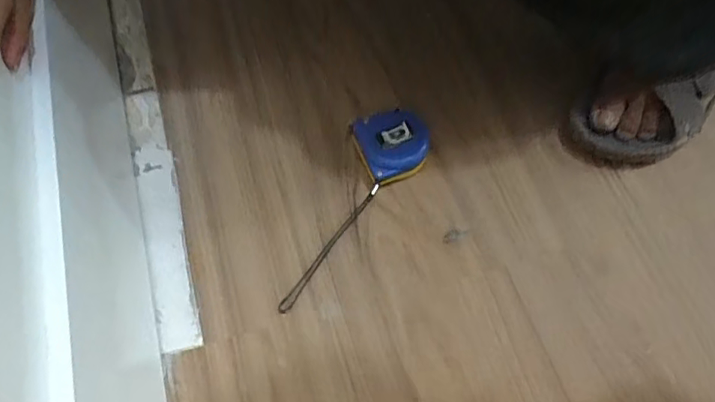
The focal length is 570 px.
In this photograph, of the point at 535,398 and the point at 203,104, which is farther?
the point at 203,104

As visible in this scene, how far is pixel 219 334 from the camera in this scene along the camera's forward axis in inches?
19.03

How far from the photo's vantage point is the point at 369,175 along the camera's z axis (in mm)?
530

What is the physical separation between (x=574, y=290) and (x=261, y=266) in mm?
280

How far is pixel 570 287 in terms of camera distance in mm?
512

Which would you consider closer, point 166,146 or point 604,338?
point 604,338

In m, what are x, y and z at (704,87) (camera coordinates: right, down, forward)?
(0.336, -0.110, 0.553)

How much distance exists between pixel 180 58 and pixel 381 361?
514 millimetres

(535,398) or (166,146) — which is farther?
(166,146)

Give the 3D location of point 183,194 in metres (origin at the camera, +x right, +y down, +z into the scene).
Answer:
(-0.165, -0.006, 0.542)

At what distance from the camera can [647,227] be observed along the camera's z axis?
1.813 ft

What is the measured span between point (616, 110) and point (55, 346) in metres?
0.524

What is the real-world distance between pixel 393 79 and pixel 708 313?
1.418 ft

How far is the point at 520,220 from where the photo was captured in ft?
1.744

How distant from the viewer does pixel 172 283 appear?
50.5 cm

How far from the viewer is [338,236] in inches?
20.23

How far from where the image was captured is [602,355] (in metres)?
0.487

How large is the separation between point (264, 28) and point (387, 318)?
0.387m

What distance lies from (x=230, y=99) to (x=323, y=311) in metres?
0.238

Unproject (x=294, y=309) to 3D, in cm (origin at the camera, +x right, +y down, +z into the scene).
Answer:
(-5.5, 9.3, 49.1)

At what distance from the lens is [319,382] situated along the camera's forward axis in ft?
1.537
